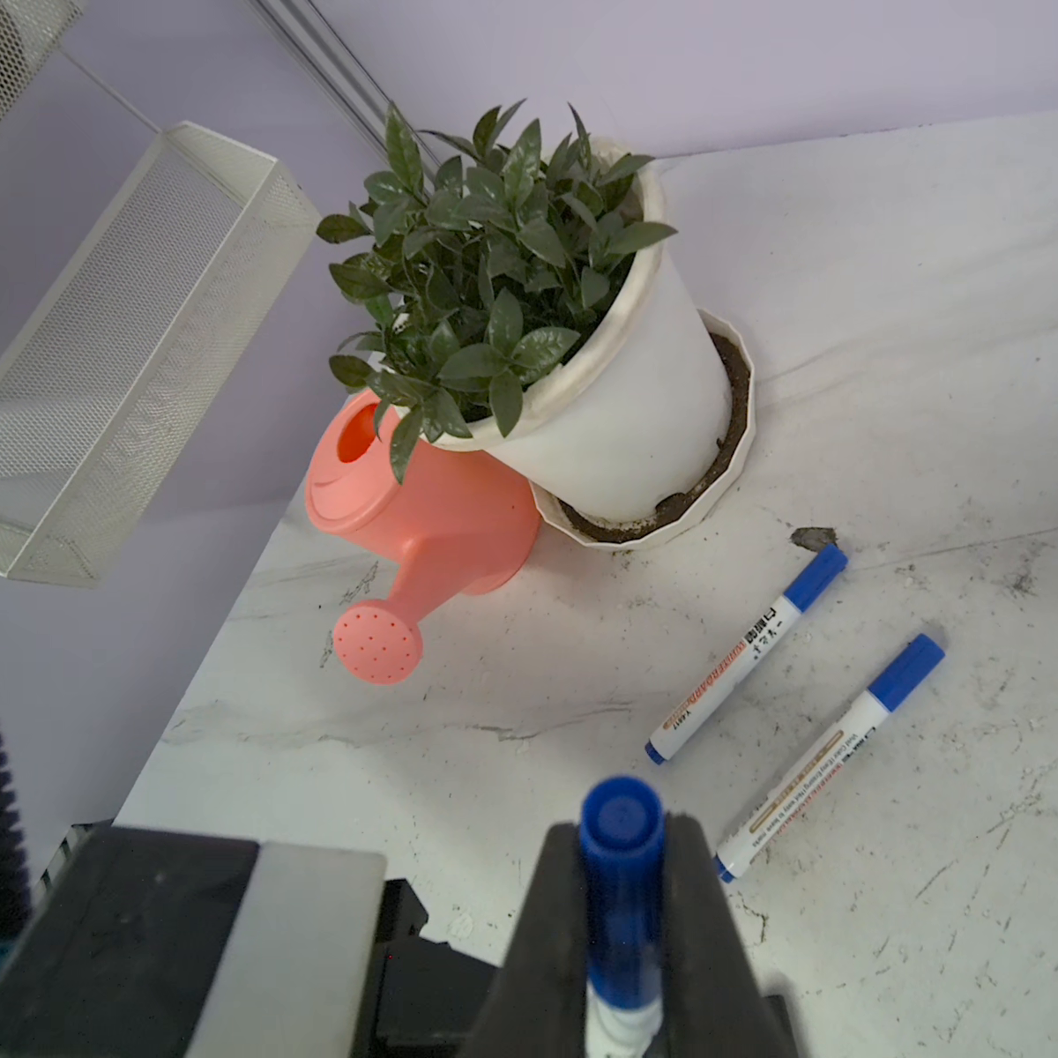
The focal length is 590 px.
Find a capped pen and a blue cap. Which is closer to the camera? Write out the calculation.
Capped pen: pixel (744, 655), depth ~ 29.6 cm
Blue cap: pixel (621, 816), depth ~ 8.3 cm
Compare the depths: 8.3 < 29.6
Closer: blue cap
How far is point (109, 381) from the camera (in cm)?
47.8
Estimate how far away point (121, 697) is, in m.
0.575
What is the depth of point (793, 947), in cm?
25.3
